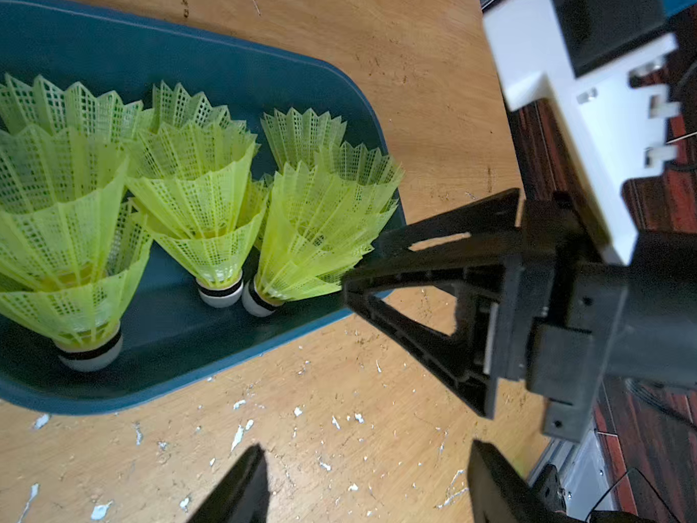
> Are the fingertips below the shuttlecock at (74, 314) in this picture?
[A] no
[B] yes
B
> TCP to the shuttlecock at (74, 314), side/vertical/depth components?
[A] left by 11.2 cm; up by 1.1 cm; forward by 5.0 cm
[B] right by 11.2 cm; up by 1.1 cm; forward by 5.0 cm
A
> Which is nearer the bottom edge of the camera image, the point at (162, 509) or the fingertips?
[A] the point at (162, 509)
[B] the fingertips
A
